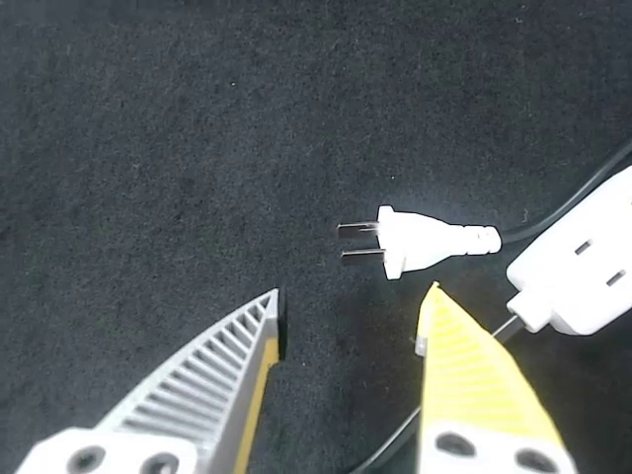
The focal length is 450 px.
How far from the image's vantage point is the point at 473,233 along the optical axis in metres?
0.149

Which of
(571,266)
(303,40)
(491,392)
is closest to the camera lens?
(491,392)

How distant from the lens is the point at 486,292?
0.496 feet

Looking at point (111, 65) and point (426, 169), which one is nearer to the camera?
point (426, 169)

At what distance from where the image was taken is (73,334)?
6.72 inches

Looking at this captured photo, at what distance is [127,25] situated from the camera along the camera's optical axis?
19.6 centimetres

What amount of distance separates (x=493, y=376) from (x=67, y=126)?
18.5 centimetres

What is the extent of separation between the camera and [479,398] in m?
0.089

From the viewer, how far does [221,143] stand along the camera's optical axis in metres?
0.177

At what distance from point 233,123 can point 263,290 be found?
0.221 ft

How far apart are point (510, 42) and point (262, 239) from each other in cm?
11.7

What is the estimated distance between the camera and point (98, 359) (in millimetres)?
167

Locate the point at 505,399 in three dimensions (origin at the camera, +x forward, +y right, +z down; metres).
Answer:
(0.088, 0.039, 0.033)

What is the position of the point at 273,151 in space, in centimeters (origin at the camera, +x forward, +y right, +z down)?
(17.3, -1.2, -3.1)

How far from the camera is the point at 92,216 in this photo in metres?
0.180

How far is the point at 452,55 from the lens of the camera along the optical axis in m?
0.170

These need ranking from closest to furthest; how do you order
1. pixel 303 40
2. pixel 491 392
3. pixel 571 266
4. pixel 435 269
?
pixel 491 392
pixel 571 266
pixel 435 269
pixel 303 40

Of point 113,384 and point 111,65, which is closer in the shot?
point 113,384

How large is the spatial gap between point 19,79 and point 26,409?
139 millimetres

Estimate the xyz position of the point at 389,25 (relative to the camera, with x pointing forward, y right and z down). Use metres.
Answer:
(0.176, 0.033, -0.081)

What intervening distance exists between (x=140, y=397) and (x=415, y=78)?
0.467ft

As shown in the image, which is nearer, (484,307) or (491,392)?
(491,392)

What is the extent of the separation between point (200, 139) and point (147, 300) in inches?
2.58
